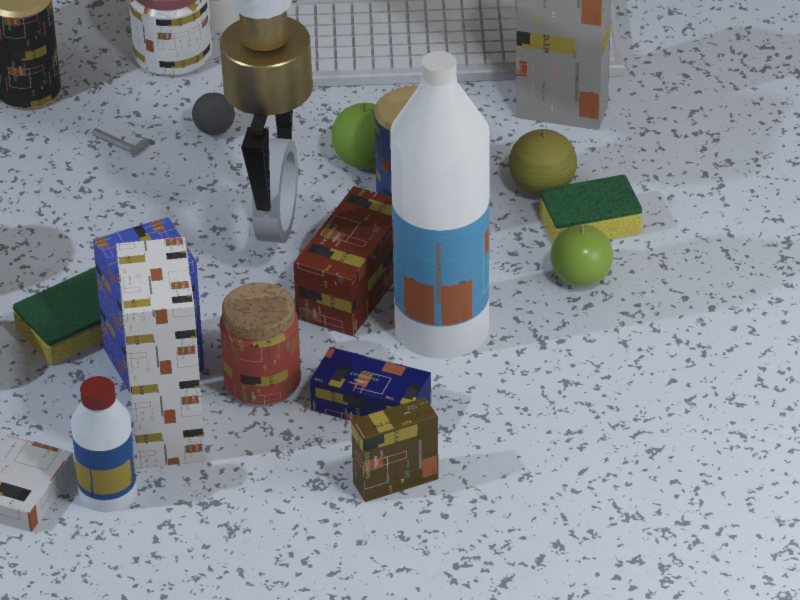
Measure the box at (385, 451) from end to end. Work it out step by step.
Actual span ≈ 7.8 cm
Endpoints: (352, 462), (437, 436)
Apparent span = √((437 − 352)² + (462 − 436)²) = 89 px
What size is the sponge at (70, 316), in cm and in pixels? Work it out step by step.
Actual span ≈ 7.4 cm
Endpoints: (25, 337), (98, 304)
Apparent span = √((98 − 25)² + (337 − 304)²) = 80 px
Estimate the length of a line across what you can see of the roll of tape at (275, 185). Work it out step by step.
Actual span ≈ 9.5 cm
Endpoints: (270, 241), (281, 139)
Apparent span = √((281 − 270)² + (241 − 139)²) = 103 px
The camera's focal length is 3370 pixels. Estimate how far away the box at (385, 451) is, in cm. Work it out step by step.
Distance from the camera = focal length × actual span ÷ apparent span = 3370 × 7.8 ÷ 89 = 295.3 cm
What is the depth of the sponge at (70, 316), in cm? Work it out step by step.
Distance from the camera = focal length × actual span ÷ apparent span = 3370 × 7.4 ÷ 80 = 311.7 cm
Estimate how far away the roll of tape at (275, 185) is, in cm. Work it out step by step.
Distance from the camera = focal length × actual span ÷ apparent span = 3370 × 9.5 ÷ 103 = 310.8 cm
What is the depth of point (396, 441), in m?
2.94
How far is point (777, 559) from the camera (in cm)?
291.4
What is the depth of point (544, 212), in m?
3.24
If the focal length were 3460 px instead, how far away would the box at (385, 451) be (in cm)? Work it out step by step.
Distance from the camera = focal length × actual span ÷ apparent span = 3460 × 7.8 ÷ 89 = 303.2 cm
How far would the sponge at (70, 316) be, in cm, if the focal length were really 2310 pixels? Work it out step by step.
Distance from the camera = focal length × actual span ÷ apparent span = 2310 × 7.4 ÷ 80 = 213.7 cm
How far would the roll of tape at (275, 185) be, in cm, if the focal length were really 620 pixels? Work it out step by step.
Distance from the camera = focal length × actual span ÷ apparent span = 620 × 9.5 ÷ 103 = 57.2 cm
